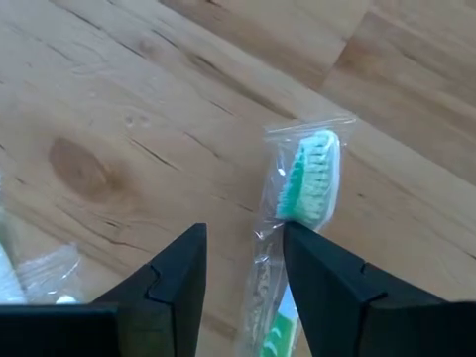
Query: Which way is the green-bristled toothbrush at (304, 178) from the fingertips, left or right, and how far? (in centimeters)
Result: 1.7 cm right.
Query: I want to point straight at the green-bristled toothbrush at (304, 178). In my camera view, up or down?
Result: Up.
